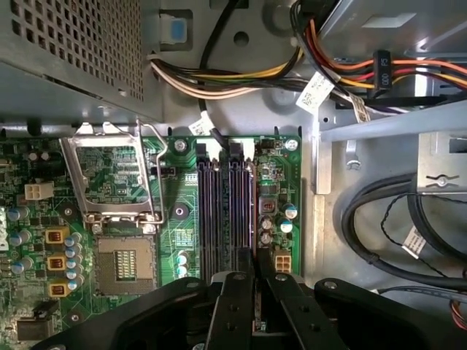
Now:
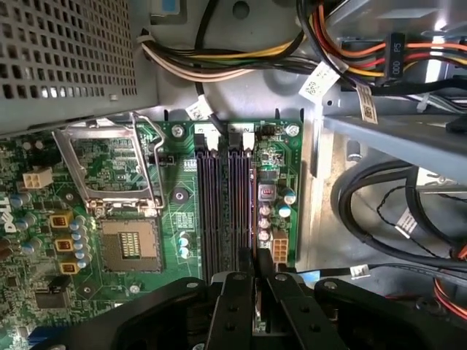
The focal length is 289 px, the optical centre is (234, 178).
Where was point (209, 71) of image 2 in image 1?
[212, 88]
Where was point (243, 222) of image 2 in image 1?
[243, 238]
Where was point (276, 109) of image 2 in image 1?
[275, 127]
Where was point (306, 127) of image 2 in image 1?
[305, 146]
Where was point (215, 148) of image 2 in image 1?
[216, 158]
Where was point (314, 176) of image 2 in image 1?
[315, 193]
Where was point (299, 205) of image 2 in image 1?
[301, 224]
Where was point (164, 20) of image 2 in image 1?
[172, 48]
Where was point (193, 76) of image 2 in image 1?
[197, 93]
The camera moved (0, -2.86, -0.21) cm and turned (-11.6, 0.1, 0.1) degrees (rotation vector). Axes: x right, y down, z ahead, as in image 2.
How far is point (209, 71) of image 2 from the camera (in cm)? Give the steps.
Same point in image 1: (212, 88)
Lens distortion: small
With the camera's turn undone = (212, 88) rotated by (11.6, -0.1, -0.1) degrees = (209, 19)
Disparity in y = 19 - 71 = -52 px
Pixels from centre = 19 - 178 = -159 px
Depth = (focal length * move down - pixels from centre * move ahead) / disparity = (289 * (-2.86) - (-159) * (-0.21)) / (-52) = (-826.54 - 33.39) / (-52) = -859.93 / (-52) = 16.5 cm
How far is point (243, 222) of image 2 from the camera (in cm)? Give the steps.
Same point in image 1: (243, 238)
Lens distortion: small
With the camera's turn undone = (243, 238) rotated by (11.6, -0.1, -0.1) degrees = (242, 179)
Disparity in y = 179 - 222 = -43 px
Pixels from centre = 179 - 178 = 1 px
Depth = (focal length * move down - pixels from centre * move ahead) / disparity = (289 * (-2.86) - 1 * (-0.21)) / (-43) = (-826.54 - (-0.21)) / (-43) = -826.33 / (-43) = 19.2 cm
